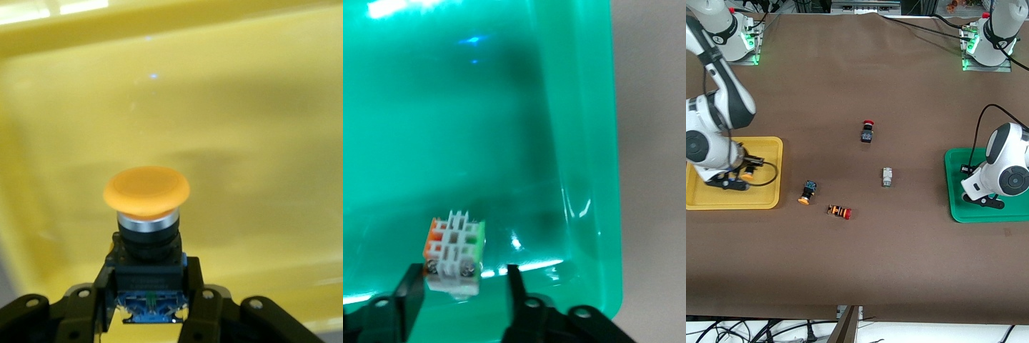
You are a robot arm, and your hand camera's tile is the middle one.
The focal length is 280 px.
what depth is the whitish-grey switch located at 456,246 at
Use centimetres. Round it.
16
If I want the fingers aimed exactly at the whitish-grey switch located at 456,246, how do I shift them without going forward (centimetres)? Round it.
left 0, up 2
